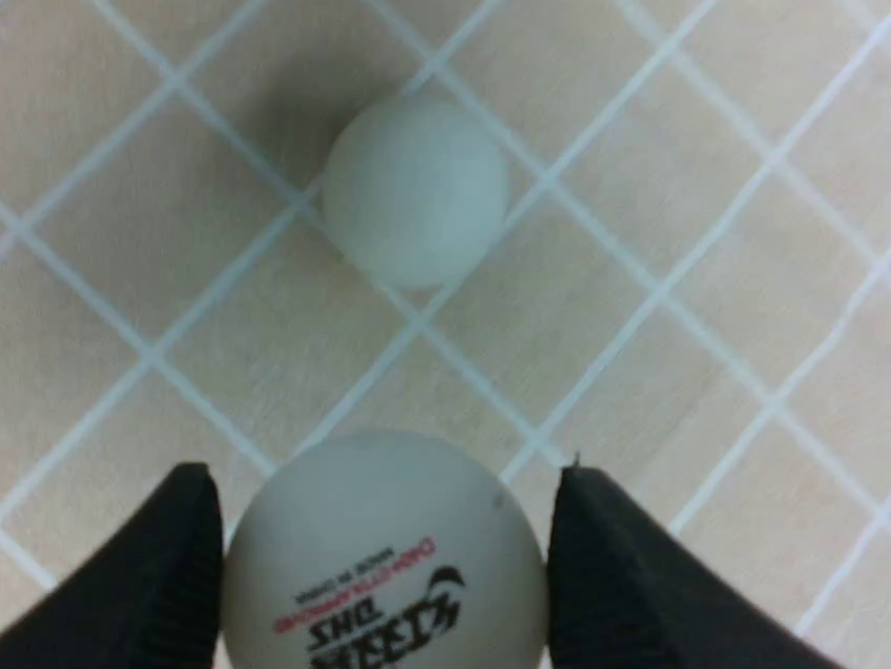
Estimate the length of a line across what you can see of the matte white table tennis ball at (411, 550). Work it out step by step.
Physical size ≈ 3.5 cm
Opposite edges: (229, 550), (539, 550)
Size in pixels = 539 - 229 = 310 px
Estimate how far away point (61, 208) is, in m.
0.212
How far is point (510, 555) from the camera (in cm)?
10.4
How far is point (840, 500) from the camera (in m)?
0.239
